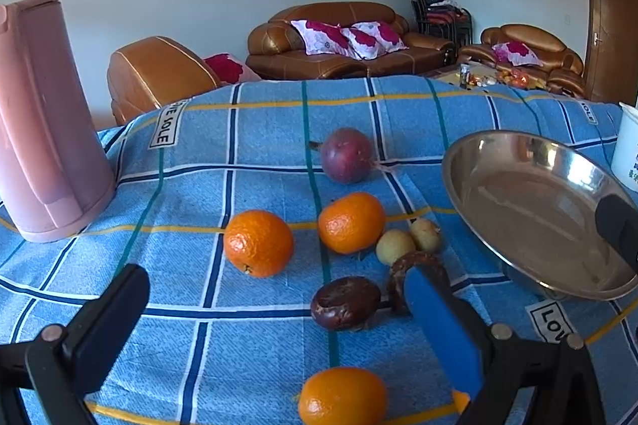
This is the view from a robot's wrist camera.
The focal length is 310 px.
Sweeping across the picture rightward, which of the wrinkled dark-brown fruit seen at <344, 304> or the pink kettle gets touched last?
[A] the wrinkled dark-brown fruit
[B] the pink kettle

A

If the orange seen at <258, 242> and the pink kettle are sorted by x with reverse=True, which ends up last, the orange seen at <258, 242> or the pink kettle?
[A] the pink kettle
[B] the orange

A

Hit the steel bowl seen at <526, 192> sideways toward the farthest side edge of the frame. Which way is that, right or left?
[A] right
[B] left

B

